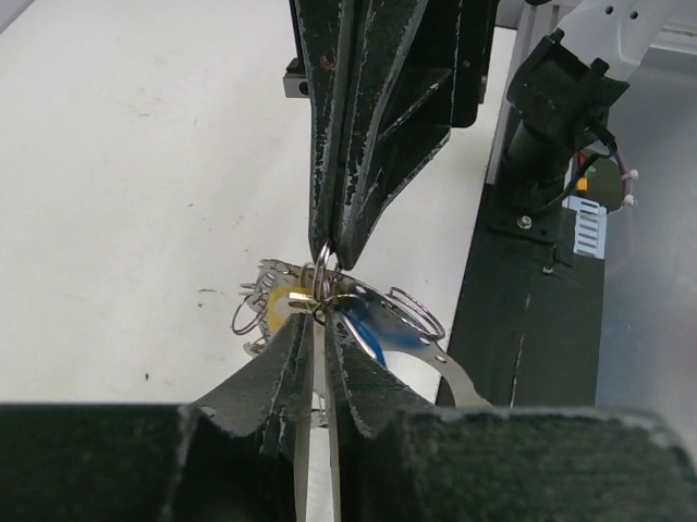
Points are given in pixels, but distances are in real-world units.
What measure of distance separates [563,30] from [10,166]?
1.933 feet

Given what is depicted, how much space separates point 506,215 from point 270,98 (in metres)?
0.315

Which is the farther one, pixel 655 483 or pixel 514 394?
pixel 514 394

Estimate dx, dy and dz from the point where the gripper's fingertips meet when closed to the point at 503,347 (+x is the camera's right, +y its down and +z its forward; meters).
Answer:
(0.150, 0.059, 0.286)

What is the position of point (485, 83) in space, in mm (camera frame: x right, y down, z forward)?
(52, -68, 183)

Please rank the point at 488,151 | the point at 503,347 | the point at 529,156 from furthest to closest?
1. the point at 488,151
2. the point at 529,156
3. the point at 503,347

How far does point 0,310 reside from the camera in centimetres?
43.8

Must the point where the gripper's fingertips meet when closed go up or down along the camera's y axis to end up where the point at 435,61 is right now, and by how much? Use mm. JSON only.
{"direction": "up", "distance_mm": 89}

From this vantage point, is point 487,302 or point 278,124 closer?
point 487,302

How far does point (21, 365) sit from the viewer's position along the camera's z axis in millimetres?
412

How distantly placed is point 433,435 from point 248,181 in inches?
20.11

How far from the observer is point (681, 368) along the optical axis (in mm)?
433

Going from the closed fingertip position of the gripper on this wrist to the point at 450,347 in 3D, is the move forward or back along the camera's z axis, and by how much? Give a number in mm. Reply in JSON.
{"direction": "forward", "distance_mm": 285}

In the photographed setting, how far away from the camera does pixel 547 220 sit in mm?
502

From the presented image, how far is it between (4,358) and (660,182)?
69.7 centimetres

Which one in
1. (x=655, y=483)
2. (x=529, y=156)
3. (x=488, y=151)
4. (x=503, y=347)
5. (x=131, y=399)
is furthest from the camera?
(x=488, y=151)

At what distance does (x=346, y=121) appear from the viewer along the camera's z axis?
13.4 cm

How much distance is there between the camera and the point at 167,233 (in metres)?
0.485

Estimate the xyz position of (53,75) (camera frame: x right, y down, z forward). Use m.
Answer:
(-0.388, -0.245, 0.600)

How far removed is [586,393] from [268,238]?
326mm

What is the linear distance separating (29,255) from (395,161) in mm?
458

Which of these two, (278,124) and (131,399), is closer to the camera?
(131,399)

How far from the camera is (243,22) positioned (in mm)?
658

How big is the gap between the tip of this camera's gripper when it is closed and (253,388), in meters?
0.064

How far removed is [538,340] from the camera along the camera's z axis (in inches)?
17.31

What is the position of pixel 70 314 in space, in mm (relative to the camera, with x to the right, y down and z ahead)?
(-267, 52, 437)

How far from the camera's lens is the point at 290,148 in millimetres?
545
